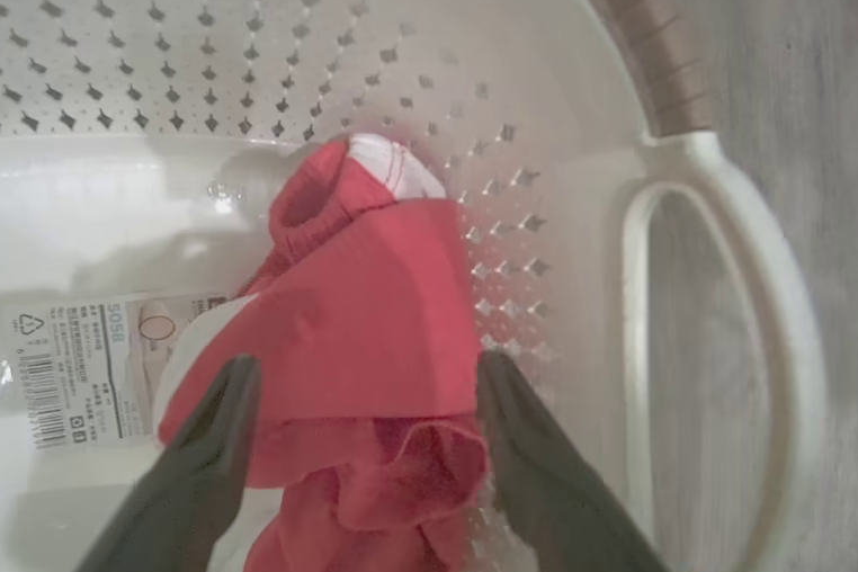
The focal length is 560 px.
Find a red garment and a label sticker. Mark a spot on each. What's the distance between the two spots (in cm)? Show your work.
Red garment: pixel (355, 325), depth ≈ 16.6 cm
Label sticker: pixel (89, 342), depth ≈ 23.7 cm
Difference in the image plane ≈ 11.8 cm
Depth difference = 23.7 − 16.6 = 7.1 cm
Straight-line distance = √(difference in the image plane² + depth difference²) = √(11.8² + 7.1²) = 13.8 cm
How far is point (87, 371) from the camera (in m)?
0.237
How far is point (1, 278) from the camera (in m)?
0.228
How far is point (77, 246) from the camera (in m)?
0.234
